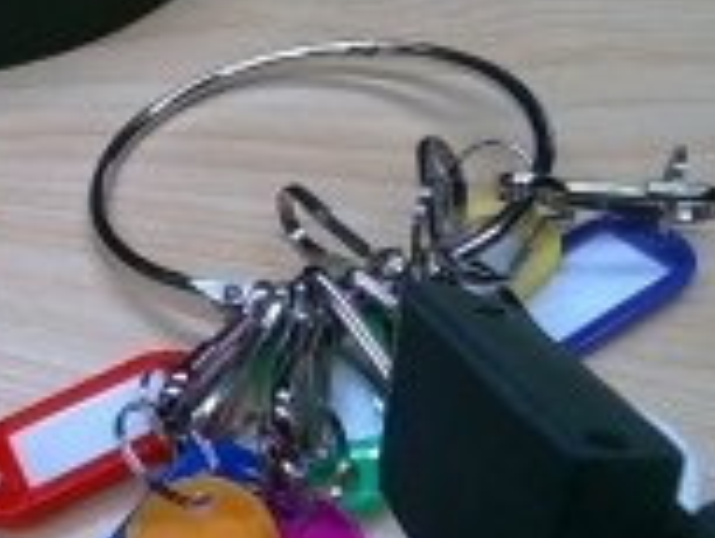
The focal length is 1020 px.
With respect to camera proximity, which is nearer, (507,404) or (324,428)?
(507,404)

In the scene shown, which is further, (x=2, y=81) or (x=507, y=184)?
(x=2, y=81)

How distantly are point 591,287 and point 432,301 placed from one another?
94 millimetres

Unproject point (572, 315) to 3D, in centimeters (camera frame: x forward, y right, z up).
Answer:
(18.5, 3.5, -0.8)

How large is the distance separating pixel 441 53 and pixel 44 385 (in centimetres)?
11.6

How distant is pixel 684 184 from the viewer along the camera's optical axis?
197 millimetres

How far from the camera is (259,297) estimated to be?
0.561 ft

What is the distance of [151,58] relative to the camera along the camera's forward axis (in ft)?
0.804

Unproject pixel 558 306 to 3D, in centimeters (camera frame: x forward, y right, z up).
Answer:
(18.6, 3.3, -0.7)

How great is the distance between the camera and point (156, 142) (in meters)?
0.222

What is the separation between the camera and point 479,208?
0.637ft

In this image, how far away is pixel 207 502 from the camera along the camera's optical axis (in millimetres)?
137

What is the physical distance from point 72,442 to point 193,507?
0.106 ft

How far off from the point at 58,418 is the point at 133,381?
1.4 centimetres

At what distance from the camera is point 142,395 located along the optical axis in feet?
0.538

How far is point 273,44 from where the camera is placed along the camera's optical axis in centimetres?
25.0

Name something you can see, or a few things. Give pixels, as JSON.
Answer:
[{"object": "shiny metal ring", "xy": [324, 67]}]
